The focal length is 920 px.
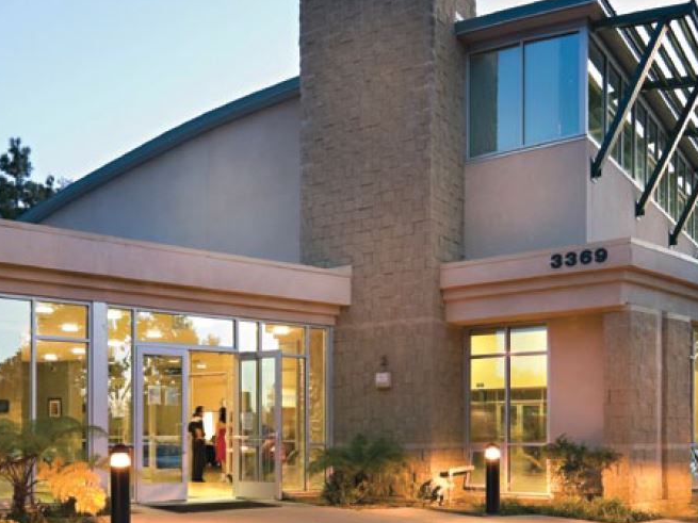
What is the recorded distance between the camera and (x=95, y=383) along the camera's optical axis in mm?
14066

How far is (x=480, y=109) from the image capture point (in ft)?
61.1

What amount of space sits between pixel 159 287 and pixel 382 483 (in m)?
5.04

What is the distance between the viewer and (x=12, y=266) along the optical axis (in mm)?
13235

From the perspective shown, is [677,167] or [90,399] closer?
[90,399]

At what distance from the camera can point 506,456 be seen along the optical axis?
678 inches

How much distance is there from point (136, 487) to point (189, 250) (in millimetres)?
4005

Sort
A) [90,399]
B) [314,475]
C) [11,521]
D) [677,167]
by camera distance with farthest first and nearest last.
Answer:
[677,167] → [314,475] → [90,399] → [11,521]

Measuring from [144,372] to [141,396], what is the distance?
0.42 m

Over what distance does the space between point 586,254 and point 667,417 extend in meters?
3.47

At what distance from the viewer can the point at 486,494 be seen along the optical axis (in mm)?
14603

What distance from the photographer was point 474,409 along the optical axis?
1770cm

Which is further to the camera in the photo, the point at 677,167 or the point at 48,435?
the point at 677,167

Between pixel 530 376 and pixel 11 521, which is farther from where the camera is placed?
pixel 530 376

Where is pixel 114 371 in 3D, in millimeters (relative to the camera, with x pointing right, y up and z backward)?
(-3762, -1758, -14402)

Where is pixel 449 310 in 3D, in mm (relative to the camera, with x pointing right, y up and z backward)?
(1845, -921, -17263)

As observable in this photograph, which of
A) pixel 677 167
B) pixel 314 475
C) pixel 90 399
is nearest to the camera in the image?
pixel 90 399

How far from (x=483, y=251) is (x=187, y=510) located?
7.72m

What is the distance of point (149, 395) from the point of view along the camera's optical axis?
48.5ft

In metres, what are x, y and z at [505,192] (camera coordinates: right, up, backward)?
(2.97, 1.31, -17.87)

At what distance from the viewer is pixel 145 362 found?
14.8 m

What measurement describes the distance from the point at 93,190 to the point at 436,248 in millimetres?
13321

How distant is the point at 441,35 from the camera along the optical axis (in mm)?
17938
